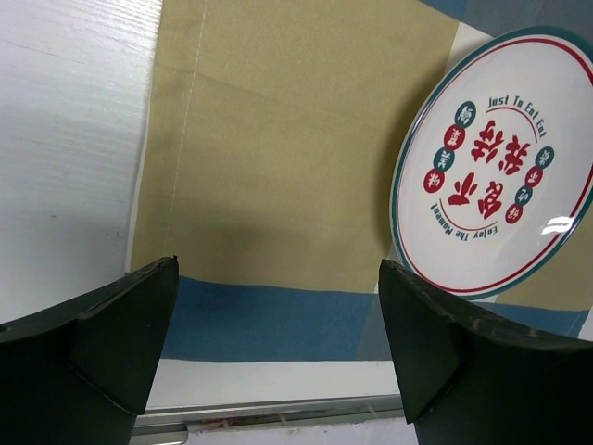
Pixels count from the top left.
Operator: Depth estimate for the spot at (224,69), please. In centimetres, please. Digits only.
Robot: 19.5
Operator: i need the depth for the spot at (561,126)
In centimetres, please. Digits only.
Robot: 28.3
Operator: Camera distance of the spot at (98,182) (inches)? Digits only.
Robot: 7.7
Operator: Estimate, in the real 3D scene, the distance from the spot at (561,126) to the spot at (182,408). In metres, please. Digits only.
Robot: 0.365
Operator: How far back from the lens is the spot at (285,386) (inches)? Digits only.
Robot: 11.6
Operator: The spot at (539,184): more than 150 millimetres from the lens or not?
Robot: yes
